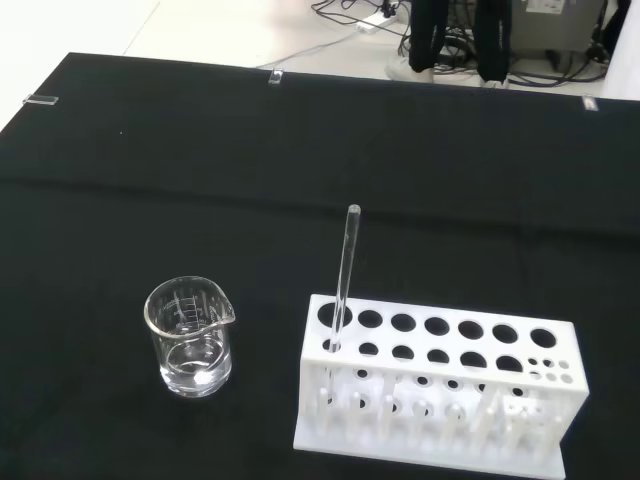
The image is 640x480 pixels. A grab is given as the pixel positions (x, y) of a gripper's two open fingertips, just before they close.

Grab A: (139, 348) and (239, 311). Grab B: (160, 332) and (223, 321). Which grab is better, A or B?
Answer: A

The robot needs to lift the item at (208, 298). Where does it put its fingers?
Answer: [[138, 338], [243, 316]]

